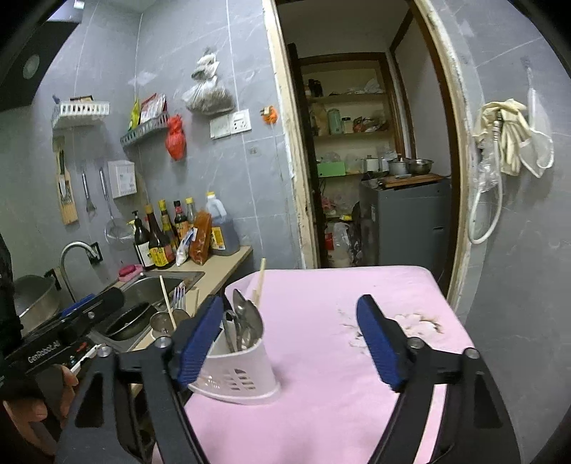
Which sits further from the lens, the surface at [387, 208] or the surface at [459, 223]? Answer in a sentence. The surface at [387, 208] lies farther out.
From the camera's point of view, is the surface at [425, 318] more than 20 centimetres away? yes
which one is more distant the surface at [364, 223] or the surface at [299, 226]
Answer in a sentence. The surface at [364, 223] is further away.
